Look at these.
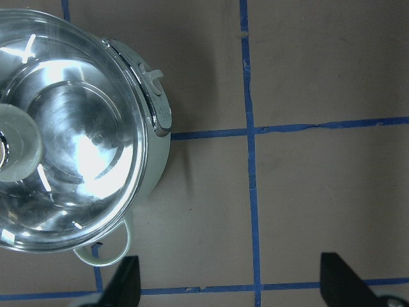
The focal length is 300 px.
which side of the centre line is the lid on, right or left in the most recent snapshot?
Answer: Left
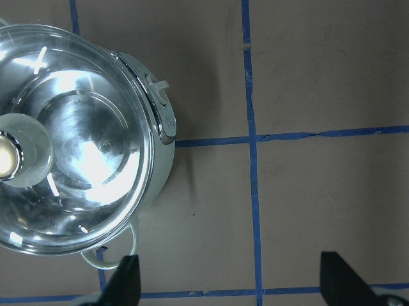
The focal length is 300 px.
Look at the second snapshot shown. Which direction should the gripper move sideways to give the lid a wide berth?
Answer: Right
